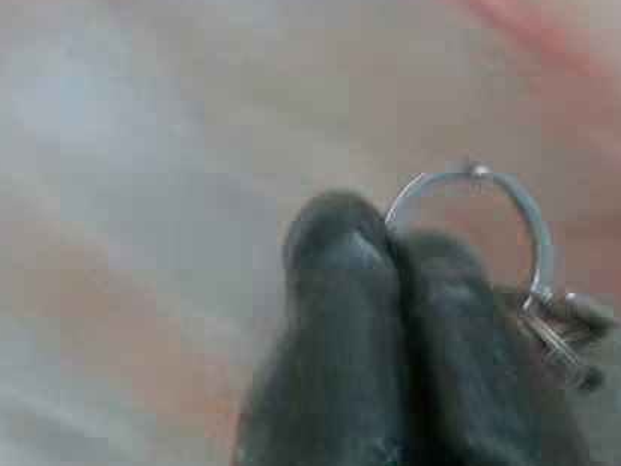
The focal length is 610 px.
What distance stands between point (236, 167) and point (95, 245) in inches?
2.15

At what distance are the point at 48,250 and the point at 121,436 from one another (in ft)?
0.260

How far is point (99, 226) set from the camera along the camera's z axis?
19.8 centimetres

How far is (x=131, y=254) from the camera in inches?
7.97

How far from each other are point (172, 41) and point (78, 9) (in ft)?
0.085

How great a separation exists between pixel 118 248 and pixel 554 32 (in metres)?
0.152

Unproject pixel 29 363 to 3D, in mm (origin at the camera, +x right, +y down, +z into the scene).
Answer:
(-101, 46, 219)

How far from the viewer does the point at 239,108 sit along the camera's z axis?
18.2 centimetres

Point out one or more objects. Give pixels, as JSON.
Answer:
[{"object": "silver key ring", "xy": [492, 206]}, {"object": "keys", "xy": [575, 326]}]

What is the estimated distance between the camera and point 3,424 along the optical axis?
0.230m

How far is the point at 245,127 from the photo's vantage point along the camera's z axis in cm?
18.5

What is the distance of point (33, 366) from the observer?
22.0cm

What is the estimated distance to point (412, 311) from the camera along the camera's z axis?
66 millimetres

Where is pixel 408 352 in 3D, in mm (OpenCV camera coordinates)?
(10, 12, 63)

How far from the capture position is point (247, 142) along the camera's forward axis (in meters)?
0.186

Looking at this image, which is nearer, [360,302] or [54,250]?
[360,302]
